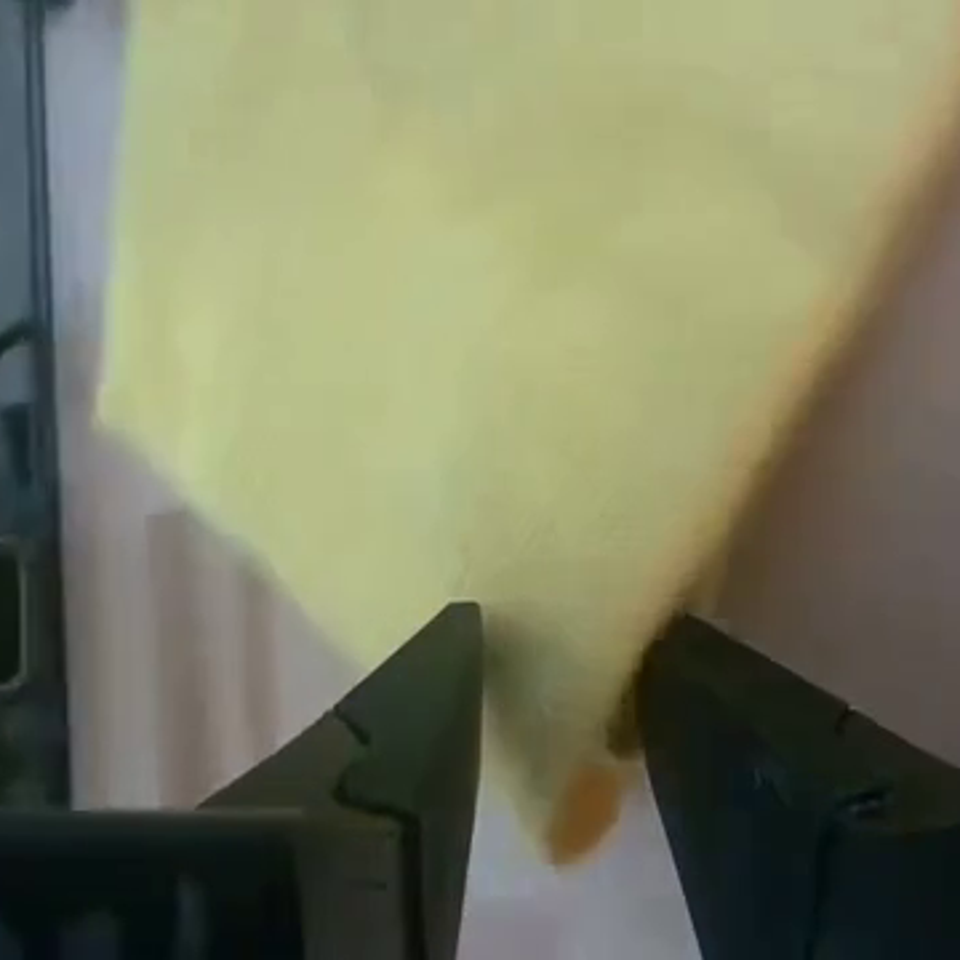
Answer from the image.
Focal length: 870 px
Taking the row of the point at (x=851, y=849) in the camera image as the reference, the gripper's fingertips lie above it.
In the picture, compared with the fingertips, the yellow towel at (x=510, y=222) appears higher.
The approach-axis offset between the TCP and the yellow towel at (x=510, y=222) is 1in.
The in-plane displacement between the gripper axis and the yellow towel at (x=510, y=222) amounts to 0in left and 2in up.
